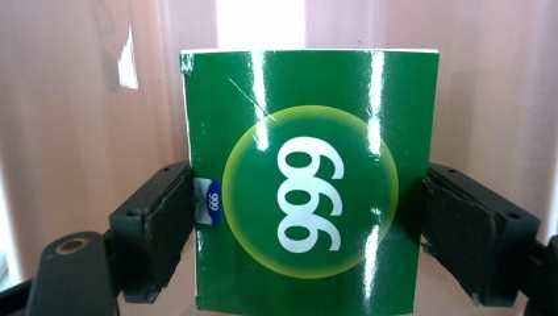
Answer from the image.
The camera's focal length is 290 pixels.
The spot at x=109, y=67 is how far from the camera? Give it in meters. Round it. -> 0.19 m
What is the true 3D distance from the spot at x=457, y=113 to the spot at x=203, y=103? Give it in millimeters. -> 200 mm
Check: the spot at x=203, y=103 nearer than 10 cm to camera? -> yes
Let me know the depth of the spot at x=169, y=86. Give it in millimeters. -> 193 mm
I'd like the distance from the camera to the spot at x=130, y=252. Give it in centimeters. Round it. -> 6 cm
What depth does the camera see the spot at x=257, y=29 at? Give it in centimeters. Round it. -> 19 cm
